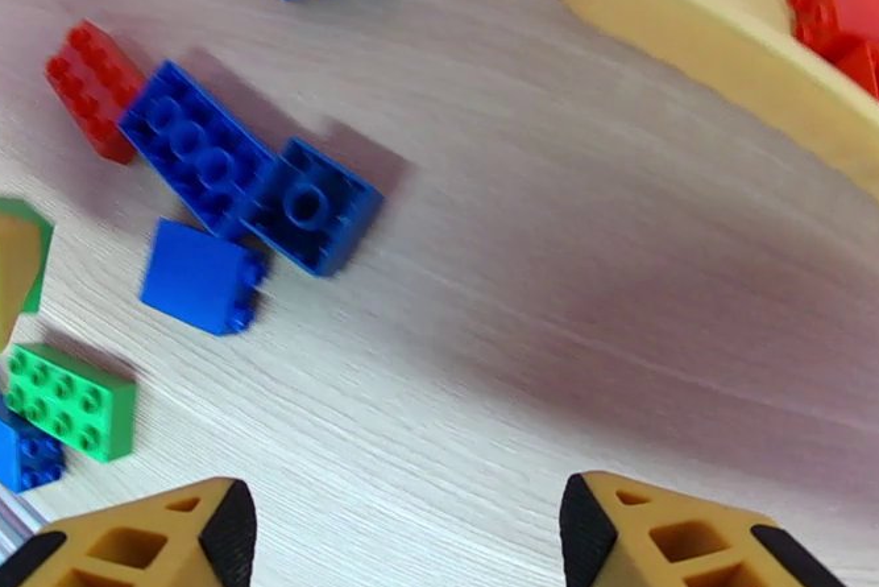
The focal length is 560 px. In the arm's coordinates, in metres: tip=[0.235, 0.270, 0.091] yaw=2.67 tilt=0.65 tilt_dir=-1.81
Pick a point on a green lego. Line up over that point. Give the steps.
Green lego: at (40, 220)
Where the gripper would land: (452, 421)
Offset right in the picture ≈ -0.118 m
Offset up in the picture ≈ 0.061 m
Picture right, in the arm's axes = (cos(yaw), sin(yaw)) = (cos(2.67), sin(2.67)) = (-0.891, 0.454)
Picture up, in the arm's axes = (-sin(yaw), cos(yaw)) = (-0.454, -0.891)
Move = offset right × picture right + offset up × picture up = -0.118 × (-0.891, 0.454) + 0.061 × (-0.454, -0.891) = (0.077, -0.108) m
Goal = tip + move = (0.235, 0.270) + (0.077, -0.108) = (0.312, 0.162) m
Distance to move = √(0.077² + (-0.108)²) = 0.133 m
Already lined up (within 0.02 m)? 0.133 ≥ 0.02, so no
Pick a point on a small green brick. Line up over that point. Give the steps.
Small green brick: at (77, 401)
Where the gripper would land: (452, 421)
Offset right in the picture ≈ -0.140 m
Offset up in the picture ≈ -0.001 m
Picture right, in the arm's axes = (cos(yaw), sin(yaw)) = (cos(2.67), sin(2.67)) = (-0.891, 0.454)
Picture up, in the arm's axes = (-sin(yaw), cos(yaw)) = (-0.454, -0.891)
Move = offset right × picture right + offset up × picture up = -0.140 × (-0.891, 0.454) + (-0.001) × (-0.454, -0.891) = (0.125, -0.063) m
Goal = tip + move = (0.235, 0.270) + (0.125, -0.063) = (0.360, 0.207) m
Distance to move = √(0.125² + (-0.063)²) = 0.140 m
Already lined up (within 0.02 m)? 0.140 ≥ 0.02, so no
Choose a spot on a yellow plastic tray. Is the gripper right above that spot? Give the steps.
Yellow plastic tray: at (699, 3)
Where the gripper would land: (452, 421)
Offset right in the picture ≈ 0.069 m
Offset up in the picture ≈ 0.104 m
Picture right, in the arm's axes = (cos(yaw), sin(yaw)) = (cos(2.67), sin(2.67)) = (-0.891, 0.454)
Picture up, in the arm's axes = (-sin(yaw), cos(yaw)) = (-0.454, -0.891)
Move = offset right × picture right + offset up × picture up = 0.069 × (-0.891, 0.454) + 0.104 × (-0.454, -0.891) = (-0.109, -0.061) m
Goal = tip + move = (0.235, 0.270) + (-0.109, -0.061) = (0.126, 0.209) m
Distance to move = √((-0.109)² + (-0.061)²) = 0.125 m
Lined up (within 0.02 m)? 0.125 ≥ 0.02, so no
